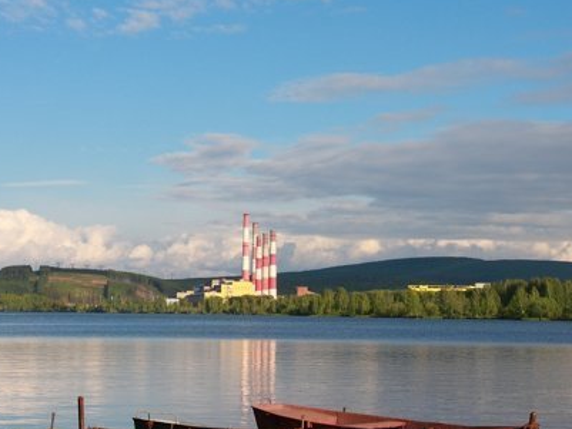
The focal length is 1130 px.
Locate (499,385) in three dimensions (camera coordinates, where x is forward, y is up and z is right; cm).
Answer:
(7136, -1088, 1359)

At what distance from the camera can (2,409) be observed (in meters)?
53.3

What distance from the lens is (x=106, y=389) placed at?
64739 mm

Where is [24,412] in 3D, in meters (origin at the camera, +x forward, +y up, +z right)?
(52.07, -9.15, -12.04)

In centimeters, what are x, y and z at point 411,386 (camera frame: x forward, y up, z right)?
(6880, -1056, 768)

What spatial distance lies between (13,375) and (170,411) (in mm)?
25075

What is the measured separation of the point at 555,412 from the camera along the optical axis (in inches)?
2179

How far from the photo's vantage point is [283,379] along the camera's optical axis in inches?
2985

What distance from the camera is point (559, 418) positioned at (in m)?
52.8

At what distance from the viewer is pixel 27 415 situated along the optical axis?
167ft

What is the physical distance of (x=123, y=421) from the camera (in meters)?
48.6

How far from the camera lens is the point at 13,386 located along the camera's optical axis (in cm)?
6599

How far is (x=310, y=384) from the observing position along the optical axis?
71674 mm
